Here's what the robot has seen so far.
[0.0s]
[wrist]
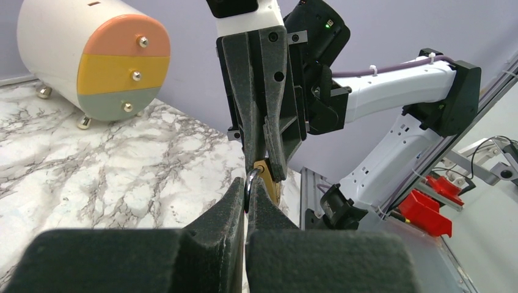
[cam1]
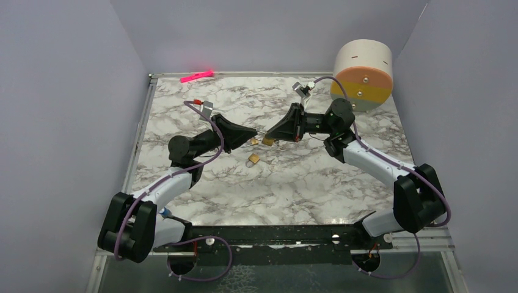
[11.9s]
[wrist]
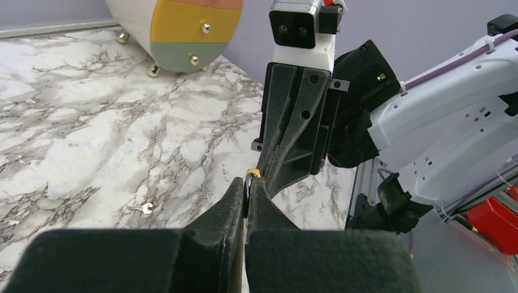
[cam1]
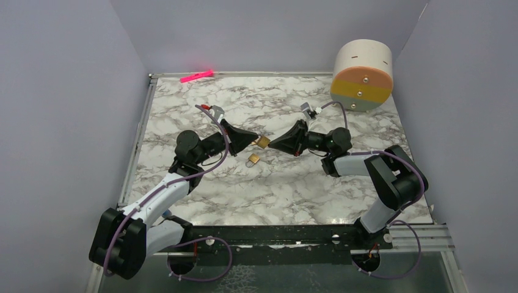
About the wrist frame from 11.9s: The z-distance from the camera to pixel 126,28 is 55.5 centimeters.
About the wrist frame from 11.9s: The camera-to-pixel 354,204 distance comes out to 61.6 centimeters.
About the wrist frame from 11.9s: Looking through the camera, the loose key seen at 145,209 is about 37.2 centimeters away.
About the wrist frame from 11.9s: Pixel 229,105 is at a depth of 64.5 centimeters.
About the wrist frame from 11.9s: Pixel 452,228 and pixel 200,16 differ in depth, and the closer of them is pixel 200,16.
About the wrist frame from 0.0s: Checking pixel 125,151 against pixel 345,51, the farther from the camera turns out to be pixel 345,51.
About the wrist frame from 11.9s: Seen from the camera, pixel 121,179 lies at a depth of 38.6 centimeters.
